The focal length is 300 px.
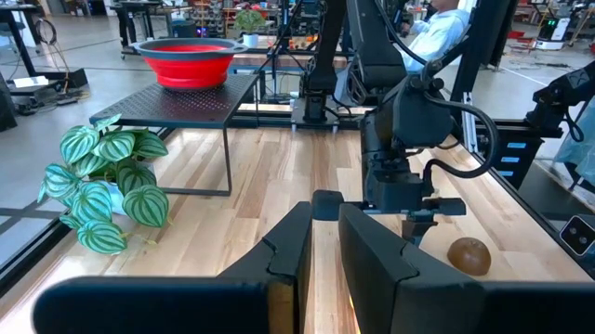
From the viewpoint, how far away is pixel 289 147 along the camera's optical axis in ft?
2.31

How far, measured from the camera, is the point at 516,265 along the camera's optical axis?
16.01 inches

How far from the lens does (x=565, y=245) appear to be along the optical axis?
0.44m

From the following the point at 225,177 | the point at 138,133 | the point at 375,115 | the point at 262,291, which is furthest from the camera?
the point at 225,177

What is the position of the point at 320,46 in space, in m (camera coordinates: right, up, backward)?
(0.045, 0.265, -0.647)

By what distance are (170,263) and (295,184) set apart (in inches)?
10.17

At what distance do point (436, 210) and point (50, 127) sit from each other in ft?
12.32

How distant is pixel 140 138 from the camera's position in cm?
44.1

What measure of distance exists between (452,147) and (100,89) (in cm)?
465.8

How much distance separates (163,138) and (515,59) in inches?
239.29

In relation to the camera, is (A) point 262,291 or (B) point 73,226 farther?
(B) point 73,226

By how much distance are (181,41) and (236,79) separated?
0.505ft

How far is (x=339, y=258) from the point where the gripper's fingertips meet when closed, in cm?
32.3

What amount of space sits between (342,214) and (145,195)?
371mm

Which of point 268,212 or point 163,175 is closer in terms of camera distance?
point 268,212

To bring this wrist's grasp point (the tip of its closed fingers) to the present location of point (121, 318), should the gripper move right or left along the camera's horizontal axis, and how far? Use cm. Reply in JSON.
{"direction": "left", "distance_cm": 3.1}

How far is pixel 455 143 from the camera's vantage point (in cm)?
75.0

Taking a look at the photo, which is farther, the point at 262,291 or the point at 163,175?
the point at 163,175

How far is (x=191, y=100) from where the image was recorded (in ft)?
1.82

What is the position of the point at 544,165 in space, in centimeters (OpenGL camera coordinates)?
(213.8, 3.4, -260.3)

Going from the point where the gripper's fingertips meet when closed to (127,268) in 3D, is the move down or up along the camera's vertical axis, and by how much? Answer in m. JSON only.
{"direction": "down", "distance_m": 0.110}

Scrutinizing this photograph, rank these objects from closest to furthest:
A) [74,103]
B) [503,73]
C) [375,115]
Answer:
[375,115] < [74,103] < [503,73]

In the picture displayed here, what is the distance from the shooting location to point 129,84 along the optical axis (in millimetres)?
4323

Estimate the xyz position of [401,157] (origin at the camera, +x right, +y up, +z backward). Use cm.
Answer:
(12.4, 1.5, -36.6)

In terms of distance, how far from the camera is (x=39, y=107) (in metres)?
3.45

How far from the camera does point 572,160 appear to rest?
225.1cm

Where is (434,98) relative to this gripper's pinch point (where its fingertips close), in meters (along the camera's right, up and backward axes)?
(0.128, 0.091, -0.196)
